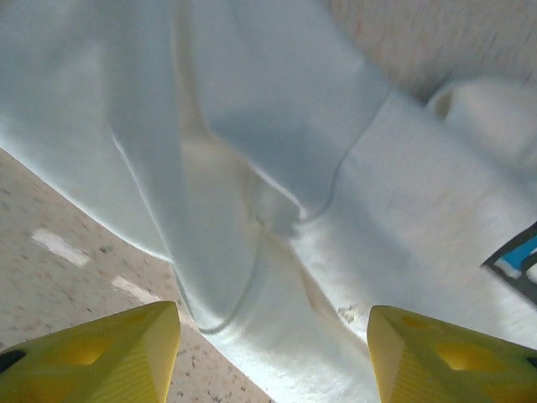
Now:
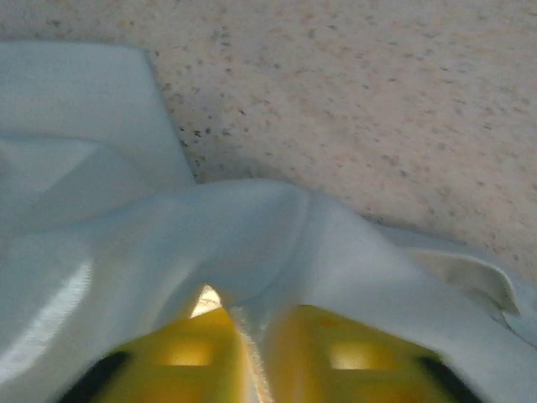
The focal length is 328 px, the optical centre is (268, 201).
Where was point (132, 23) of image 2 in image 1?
out of view
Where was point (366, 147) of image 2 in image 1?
[474, 24]
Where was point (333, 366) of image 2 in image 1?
on the gripper
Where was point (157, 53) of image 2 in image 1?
out of view
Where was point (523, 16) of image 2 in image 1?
out of view
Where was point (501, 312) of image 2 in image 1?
out of view
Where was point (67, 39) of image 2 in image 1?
out of view
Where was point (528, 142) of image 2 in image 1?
out of view
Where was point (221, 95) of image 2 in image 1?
out of view
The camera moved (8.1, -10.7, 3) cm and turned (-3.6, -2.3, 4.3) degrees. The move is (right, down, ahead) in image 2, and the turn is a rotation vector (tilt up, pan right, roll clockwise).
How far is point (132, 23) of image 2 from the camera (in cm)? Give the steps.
Match in image 1: out of view, so can't triangulate
Depth ≈ 12.7 cm
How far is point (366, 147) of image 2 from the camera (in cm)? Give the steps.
Match in image 1: (474, 24)
Lens distortion: small
Corrected for the turn = (474, 24) rotated by (3.6, 2.3, -4.3) degrees = (486, -26)
Parallax in y = -26 − 147 = -173 px
Pixels from centre = -26 − 201 = -227 px
Depth = (focal length × move down − pixels from centre × move ahead) ÷ parallax = (328 × (-10.7) − (-227) × 3) ÷ (-173) = (-3509.6 − (-681)) ÷ (-173) = -2828.6 ÷ (-173) = 16.4 cm
